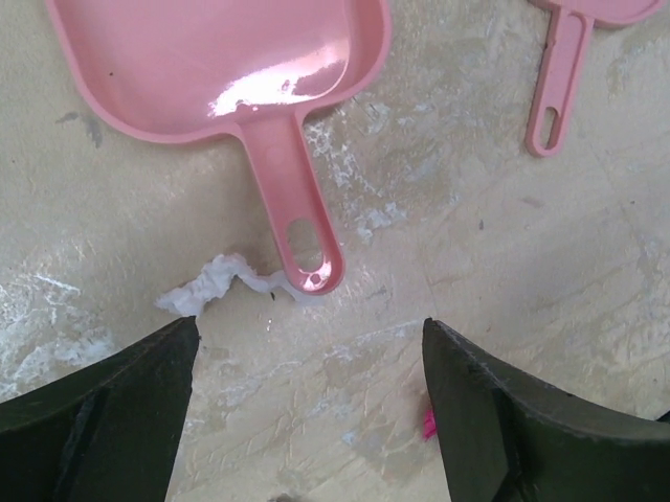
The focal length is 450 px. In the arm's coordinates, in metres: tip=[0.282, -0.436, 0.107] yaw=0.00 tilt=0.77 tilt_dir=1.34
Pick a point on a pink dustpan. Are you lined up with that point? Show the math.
Pink dustpan: at (195, 70)
Going straight down, the gripper lands at: (279, 287)
Gap right in the image ≈ -0.041 m
Gap up in the image ≈ 0.105 m
Image right, in the arm's axes = (cos(yaw), sin(yaw)) = (cos(0.00), sin(0.00)) = (1.000, 0.000)
Image up, in the arm's axes = (-sin(yaw), cos(yaw)) = (0.000, 1.000)
Move = gap right * image right + gap up * image up = -0.041 * (1.000, 0.000) + 0.105 * (0.000, 1.000) = (-0.041, 0.105) m
Target = tip + move = (0.282, -0.436) + (-0.041, 0.105) = (0.241, -0.331) m
Length of the move = sqrt((-0.041)^2 + 0.105^2) = 0.113 m
Lined up (within 0.02 m)? 0.113 >= 0.02, so no
